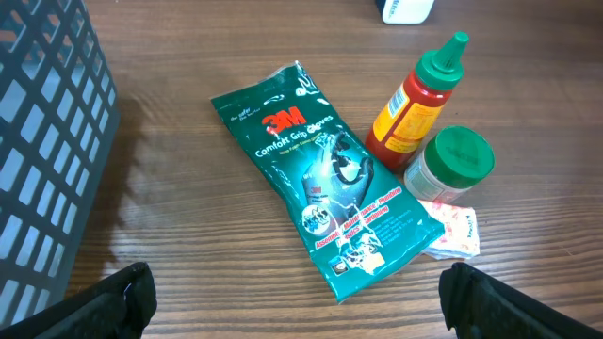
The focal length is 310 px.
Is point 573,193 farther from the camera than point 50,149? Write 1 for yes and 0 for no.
1
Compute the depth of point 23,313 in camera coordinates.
0.214 m.
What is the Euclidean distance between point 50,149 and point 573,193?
0.591 m.
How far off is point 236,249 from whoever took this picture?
0.323 m.
